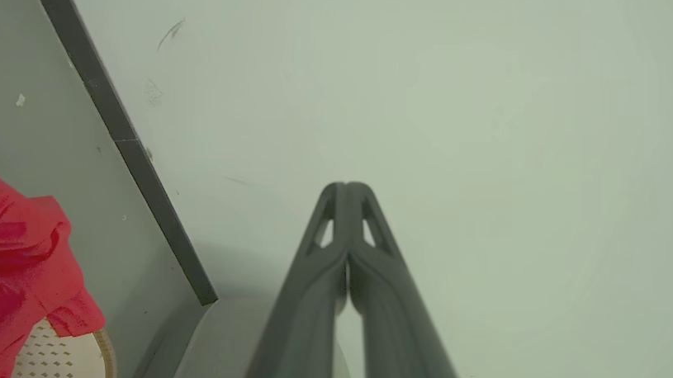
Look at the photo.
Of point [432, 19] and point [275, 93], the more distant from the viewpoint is point [275, 93].
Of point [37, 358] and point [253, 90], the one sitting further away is point [253, 90].
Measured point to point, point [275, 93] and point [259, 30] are 8.9 centimeters apart.
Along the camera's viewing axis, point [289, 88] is 54.7 centimeters out.
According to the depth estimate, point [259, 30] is 50.1 centimeters from the camera.
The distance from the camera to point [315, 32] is 49.1 centimeters.
